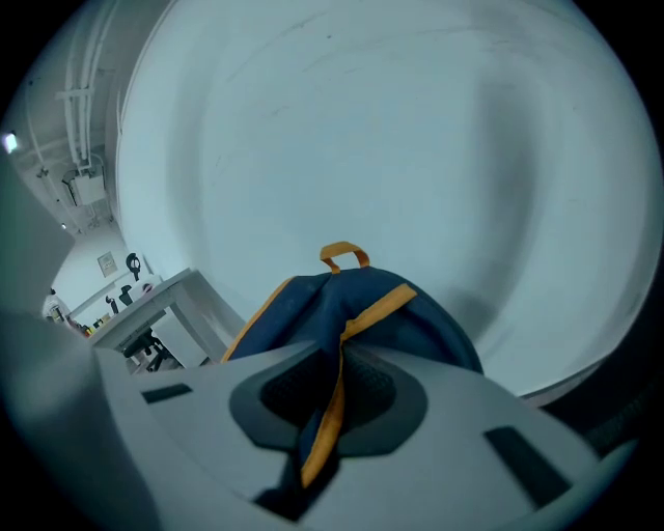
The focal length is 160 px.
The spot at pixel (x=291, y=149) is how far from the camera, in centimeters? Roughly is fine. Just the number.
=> 19
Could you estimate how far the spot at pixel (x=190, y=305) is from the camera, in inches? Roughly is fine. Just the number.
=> 17
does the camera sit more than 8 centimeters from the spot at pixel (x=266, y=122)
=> yep
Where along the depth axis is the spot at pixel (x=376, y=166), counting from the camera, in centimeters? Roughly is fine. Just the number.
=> 16
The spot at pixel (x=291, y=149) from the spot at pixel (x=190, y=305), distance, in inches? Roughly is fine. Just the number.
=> 23
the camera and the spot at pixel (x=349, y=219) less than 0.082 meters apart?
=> nope
